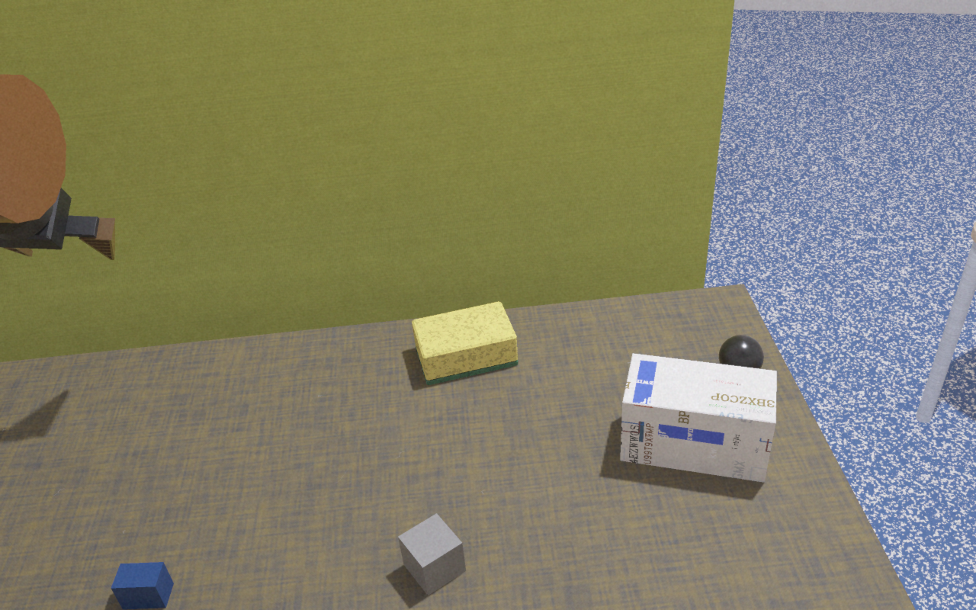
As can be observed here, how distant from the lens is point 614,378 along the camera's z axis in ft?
2.919

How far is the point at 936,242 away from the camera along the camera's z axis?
2271 millimetres

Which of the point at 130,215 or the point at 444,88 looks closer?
the point at 444,88

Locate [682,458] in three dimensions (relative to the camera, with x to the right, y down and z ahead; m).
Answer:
(0.172, 0.135, 0.781)

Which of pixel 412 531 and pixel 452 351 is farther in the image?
pixel 452 351

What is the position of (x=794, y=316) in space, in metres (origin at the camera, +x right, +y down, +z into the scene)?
(0.719, 0.028, 2.077)

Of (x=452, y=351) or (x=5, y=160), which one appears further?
(x=452, y=351)

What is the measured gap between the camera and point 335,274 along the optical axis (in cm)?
113.6

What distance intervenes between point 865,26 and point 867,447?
87.71 inches

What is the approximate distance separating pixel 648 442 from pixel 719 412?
7.2 centimetres

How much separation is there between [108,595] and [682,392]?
0.506 m

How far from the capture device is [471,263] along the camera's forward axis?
3.755 feet

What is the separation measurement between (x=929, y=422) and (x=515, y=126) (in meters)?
1.232

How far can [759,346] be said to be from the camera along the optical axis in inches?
33.81

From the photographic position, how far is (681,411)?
2.451ft

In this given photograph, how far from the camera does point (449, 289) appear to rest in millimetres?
1167

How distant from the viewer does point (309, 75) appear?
0.971m
